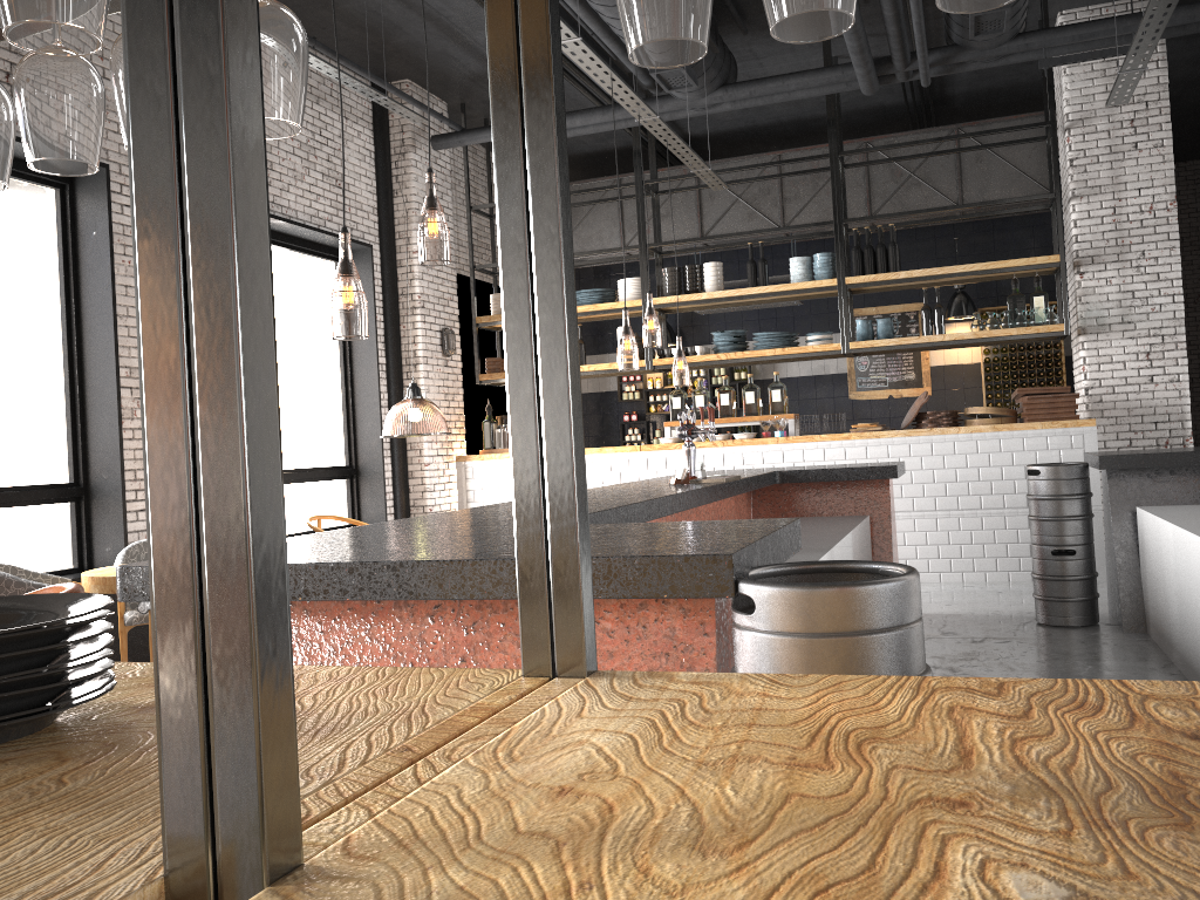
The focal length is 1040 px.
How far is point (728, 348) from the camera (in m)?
10.21
